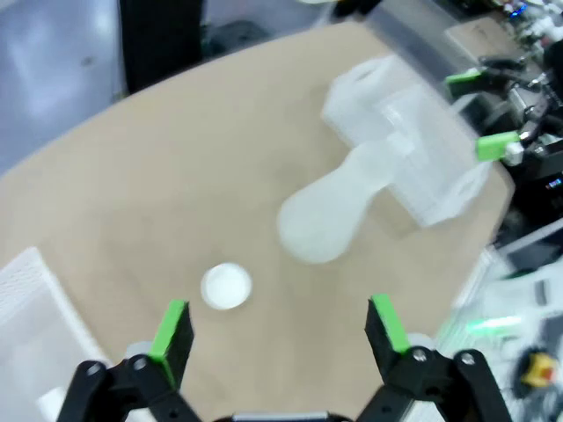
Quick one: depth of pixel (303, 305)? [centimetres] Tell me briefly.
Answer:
I'd say 39.4 centimetres.
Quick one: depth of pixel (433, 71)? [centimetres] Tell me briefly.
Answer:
I'd say 241.3 centimetres.
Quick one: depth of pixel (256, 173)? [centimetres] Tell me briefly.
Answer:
I'd say 45.2 centimetres.
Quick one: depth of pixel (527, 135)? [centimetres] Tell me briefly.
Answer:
I'd say 19.0 centimetres.
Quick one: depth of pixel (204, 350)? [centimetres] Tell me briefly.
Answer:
I'd say 33.9 centimetres.
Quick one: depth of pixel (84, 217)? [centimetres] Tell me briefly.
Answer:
I'd say 35.6 centimetres.
